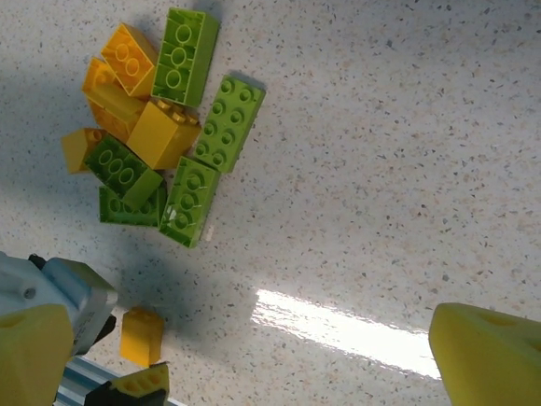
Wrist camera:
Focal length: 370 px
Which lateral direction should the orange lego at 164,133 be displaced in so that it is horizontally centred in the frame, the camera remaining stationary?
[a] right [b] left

a

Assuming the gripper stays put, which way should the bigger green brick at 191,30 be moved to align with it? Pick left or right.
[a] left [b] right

b

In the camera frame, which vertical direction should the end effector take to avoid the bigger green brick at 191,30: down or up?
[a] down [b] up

a

